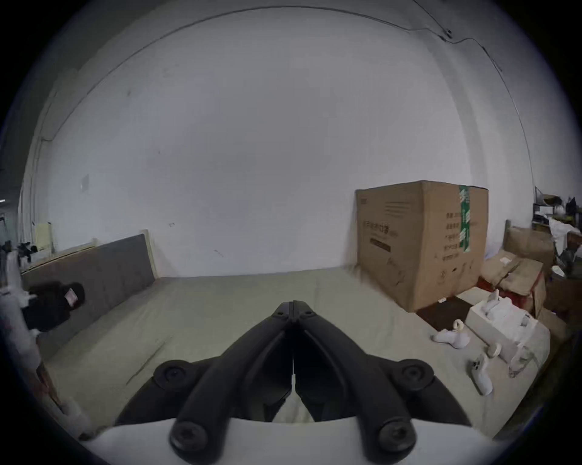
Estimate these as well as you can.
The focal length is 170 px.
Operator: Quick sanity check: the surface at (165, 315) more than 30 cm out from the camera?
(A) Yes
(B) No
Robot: A
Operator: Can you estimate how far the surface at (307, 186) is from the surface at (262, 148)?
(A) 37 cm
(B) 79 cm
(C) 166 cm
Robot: A
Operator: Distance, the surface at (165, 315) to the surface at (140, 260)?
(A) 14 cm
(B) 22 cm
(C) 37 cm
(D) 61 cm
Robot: D
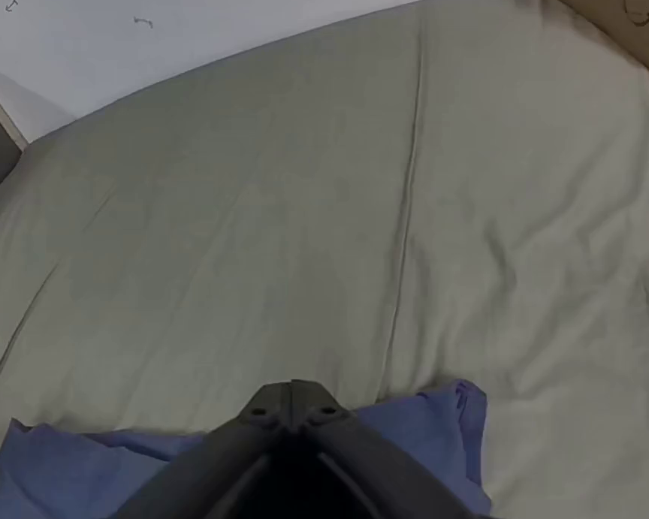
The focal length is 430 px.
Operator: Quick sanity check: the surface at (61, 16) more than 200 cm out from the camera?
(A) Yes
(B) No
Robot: B
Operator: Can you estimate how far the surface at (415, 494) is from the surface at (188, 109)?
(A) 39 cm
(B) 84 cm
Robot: B
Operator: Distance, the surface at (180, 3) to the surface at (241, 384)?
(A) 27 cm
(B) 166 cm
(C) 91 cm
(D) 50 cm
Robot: C
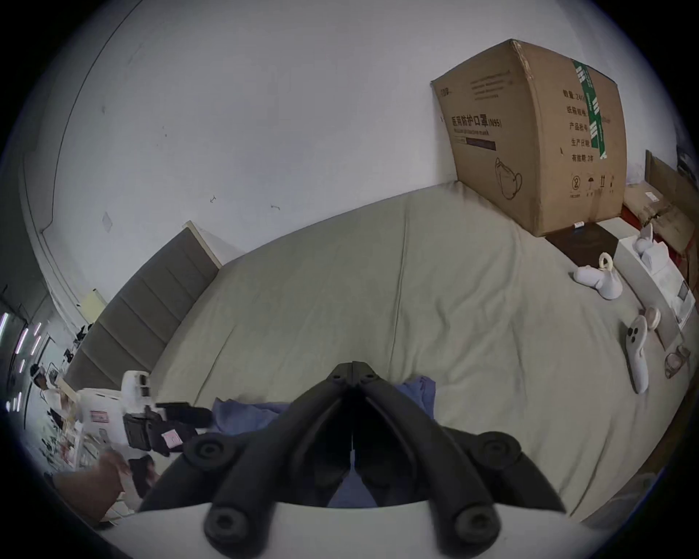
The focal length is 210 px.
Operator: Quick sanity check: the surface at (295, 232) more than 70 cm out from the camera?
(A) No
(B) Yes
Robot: B
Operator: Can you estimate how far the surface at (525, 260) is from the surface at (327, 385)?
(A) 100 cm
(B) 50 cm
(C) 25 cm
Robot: B
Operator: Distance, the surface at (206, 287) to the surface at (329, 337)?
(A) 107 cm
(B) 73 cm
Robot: A
